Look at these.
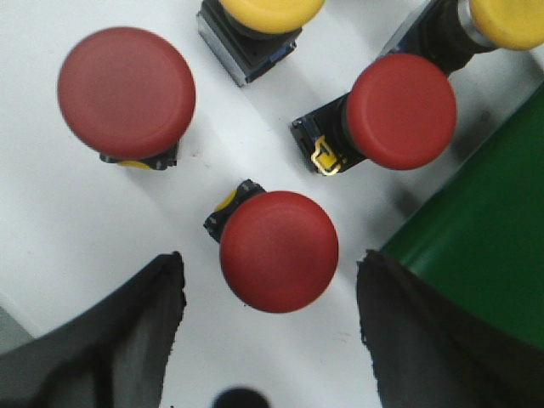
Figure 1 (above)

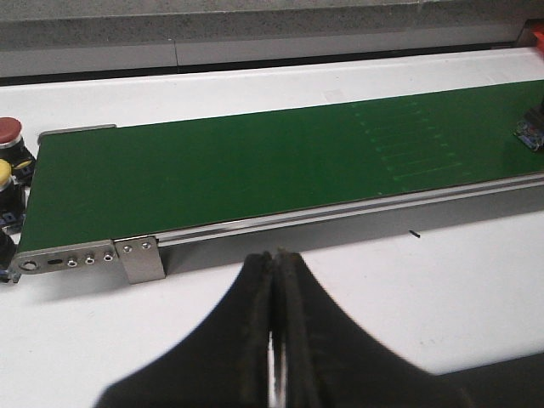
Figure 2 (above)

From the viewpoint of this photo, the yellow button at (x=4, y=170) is 396 mm away.
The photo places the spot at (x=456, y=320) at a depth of 389 mm.
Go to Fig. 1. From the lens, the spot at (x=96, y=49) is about 119 mm away.
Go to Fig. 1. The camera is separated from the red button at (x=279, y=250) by 129 mm.
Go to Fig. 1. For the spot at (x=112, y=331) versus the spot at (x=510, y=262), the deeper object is the spot at (x=510, y=262).
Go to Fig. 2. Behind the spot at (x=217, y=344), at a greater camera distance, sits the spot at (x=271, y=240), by 370 mm.
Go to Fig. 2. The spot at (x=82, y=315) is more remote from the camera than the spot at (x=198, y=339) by 303 mm.
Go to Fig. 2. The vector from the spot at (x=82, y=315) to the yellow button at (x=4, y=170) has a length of 156 mm.
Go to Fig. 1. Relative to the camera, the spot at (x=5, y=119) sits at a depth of 181 mm.
